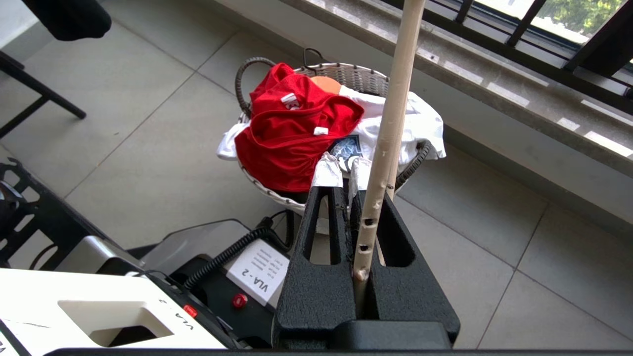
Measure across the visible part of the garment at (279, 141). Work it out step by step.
Actual span ≈ 20.7 cm
Edges: (253, 176), (319, 88)
Span in the image = sqrt((319 - 253)^2 + (176 - 88)^2) = 110 px
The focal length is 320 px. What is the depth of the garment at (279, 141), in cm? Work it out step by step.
Depth = focal length * actual span / span in the image = 320 * 20.7 / 110 = 60.2 cm
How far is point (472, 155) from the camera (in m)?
0.97
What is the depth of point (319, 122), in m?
0.58
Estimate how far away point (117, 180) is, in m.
1.01
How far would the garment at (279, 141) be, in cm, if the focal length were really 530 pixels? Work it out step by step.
Depth = focal length * actual span / span in the image = 530 * 20.7 / 110 = 99.7 cm
